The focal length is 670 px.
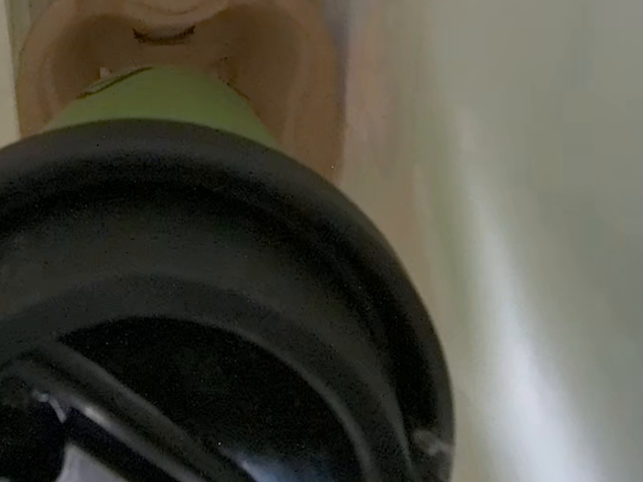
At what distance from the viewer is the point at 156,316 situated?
0.076 meters

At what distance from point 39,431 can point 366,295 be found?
4.4cm

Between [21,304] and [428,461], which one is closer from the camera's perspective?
[21,304]

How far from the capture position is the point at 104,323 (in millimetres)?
75

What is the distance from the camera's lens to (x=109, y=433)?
7.8cm

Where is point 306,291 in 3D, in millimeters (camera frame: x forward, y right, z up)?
(84, -2, -5)

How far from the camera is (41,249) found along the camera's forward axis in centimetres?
7.6

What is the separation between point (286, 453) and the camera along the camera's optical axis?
85 millimetres

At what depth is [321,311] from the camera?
8.4 centimetres

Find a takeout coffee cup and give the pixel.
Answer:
[148,343]

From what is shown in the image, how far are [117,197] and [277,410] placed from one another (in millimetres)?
30

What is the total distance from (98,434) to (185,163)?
0.031m

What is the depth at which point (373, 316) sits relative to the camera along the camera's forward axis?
9.6cm

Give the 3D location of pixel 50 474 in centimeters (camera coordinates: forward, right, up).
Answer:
(7.9, -3.2, -2.6)

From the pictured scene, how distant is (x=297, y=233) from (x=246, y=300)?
0.017 m

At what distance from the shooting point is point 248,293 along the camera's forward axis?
7.7 cm
